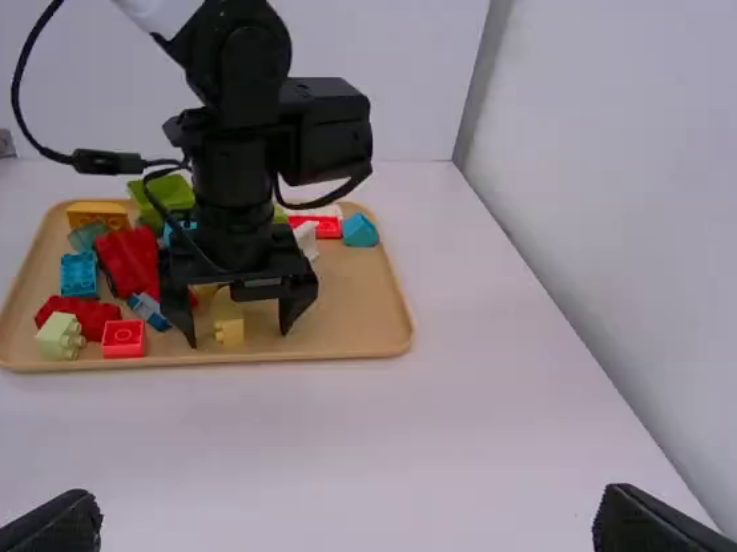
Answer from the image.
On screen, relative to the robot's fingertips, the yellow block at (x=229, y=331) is higher.
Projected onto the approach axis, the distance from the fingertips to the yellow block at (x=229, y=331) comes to 345 millimetres.
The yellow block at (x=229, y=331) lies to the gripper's left.
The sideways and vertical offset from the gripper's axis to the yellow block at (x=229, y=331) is 107 millimetres left and 135 millimetres down.
